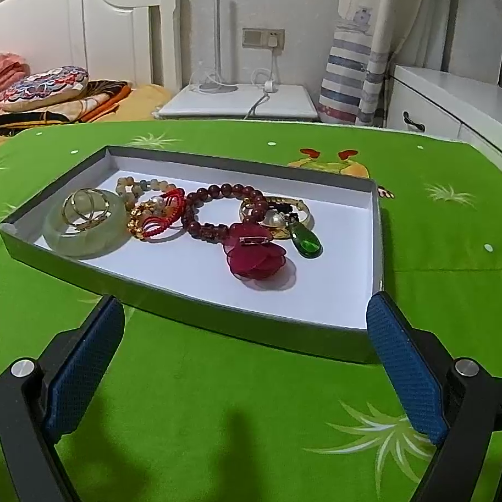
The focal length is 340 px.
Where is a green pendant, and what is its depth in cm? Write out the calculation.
Pixel: (306, 241)
Edge pixels: (294, 222), (315, 257)
Apparent size = sqrt((315 - 294)^2 + (257 - 222)^2) = 41 px
True size ≈ 3.2 cm
Distance = focal length * true size / apparent size = 340 * 3.2 / 41 = 26.5 cm
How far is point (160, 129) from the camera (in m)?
0.492
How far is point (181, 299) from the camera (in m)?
0.186
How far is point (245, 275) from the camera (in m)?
0.232
